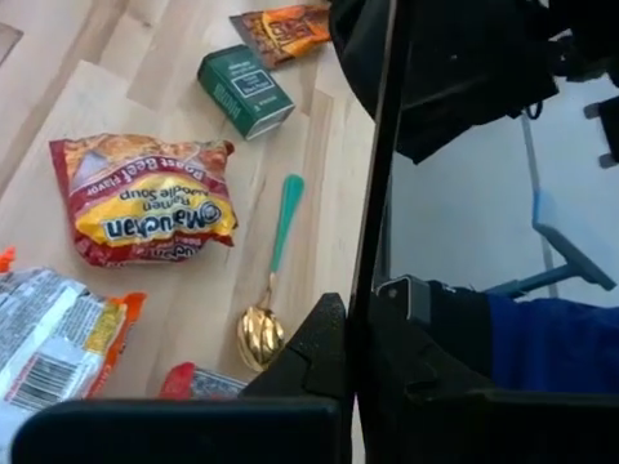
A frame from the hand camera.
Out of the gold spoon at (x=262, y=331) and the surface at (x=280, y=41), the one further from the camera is the surface at (x=280, y=41).
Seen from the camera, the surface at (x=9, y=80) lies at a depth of 31.8 cm.
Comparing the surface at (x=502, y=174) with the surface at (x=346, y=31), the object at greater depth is the surface at (x=502, y=174).
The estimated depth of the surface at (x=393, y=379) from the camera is 6.3 cm.
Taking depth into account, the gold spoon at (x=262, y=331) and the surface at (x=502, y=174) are 216.5 cm apart.
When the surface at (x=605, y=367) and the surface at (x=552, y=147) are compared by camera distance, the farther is the surface at (x=552, y=147).
